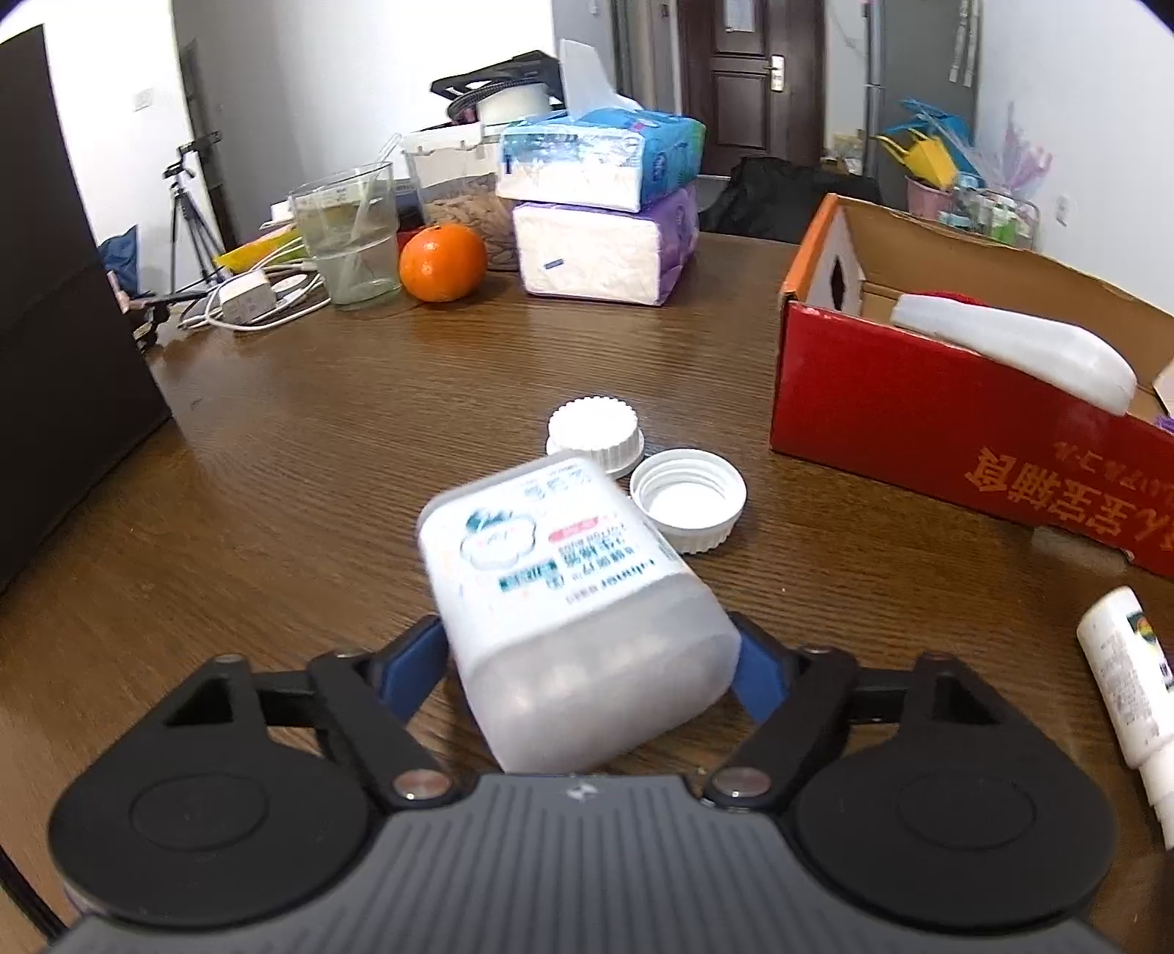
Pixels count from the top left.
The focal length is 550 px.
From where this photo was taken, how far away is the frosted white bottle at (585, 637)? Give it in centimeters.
11.2 centimeters.
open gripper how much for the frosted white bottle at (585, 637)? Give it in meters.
0.057 meters.
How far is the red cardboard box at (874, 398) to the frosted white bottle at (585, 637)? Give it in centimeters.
14.7 centimeters.
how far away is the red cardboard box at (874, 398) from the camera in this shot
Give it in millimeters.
185 millimeters.
